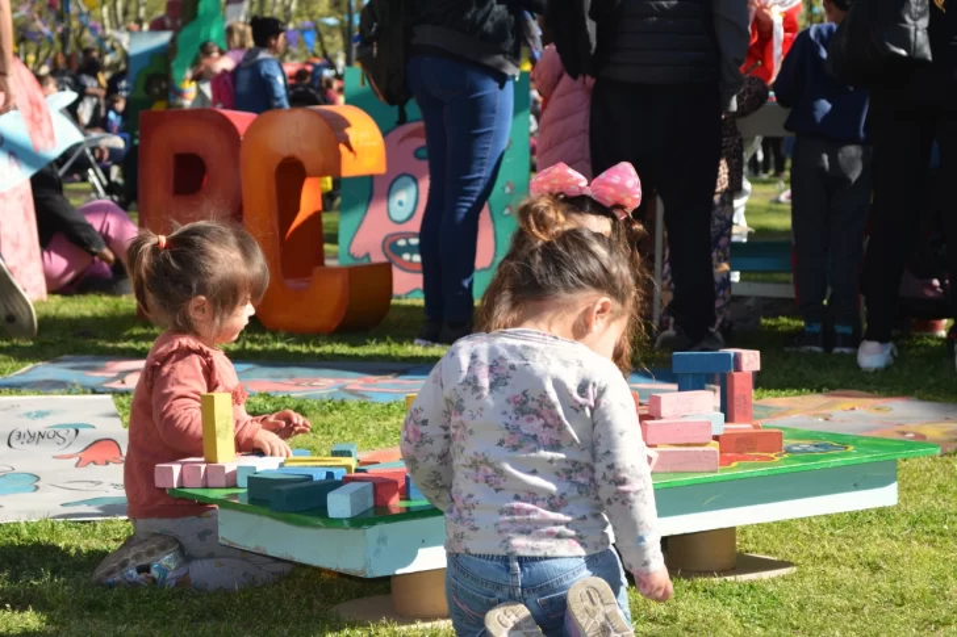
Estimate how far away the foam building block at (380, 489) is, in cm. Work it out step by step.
Endpoints: (342, 481), (400, 490)
True size ≈ 12.4 cm
Size in the image = √((400 − 342)² + (490 − 481)²) = 59 px
Focal length ≈ 2450 px
Depth = focal length × true size / size in the image = 2450 × 12.4 / 59 = 514.9 cm
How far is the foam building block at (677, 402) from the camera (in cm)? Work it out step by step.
Endpoints: (647, 407), (714, 401)
True size ≈ 16.3 cm
Size in the image = √((714 − 647)² + (407 − 401)²) = 67 px
Depth = focal length × true size / size in the image = 2450 × 16.3 / 67 = 596.0 cm
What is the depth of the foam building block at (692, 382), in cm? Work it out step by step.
Endpoints: (677, 382), (706, 381)
True size ≈ 7.6 cm
Size in the image = √((706 − 677)² + (382 − 381)²) = 29 px
Depth = focal length × true size / size in the image = 2450 × 7.6 / 29 = 642.1 cm
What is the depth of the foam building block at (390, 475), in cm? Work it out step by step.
Endpoints: (366, 469), (405, 495)
True size ≈ 10.8 cm
Size in the image = √((405 − 366)² + (495 − 469)²) = 47 px
Depth = focal length × true size / size in the image = 2450 × 10.8 / 47 = 563.0 cm
